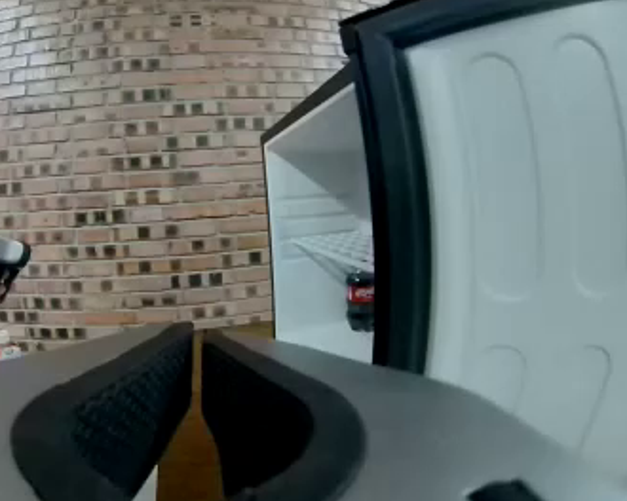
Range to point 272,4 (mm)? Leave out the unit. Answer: 903
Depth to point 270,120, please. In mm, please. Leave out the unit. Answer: 980
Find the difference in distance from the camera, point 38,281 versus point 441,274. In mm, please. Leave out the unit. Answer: 499
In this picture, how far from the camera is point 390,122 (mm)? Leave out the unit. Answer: 192
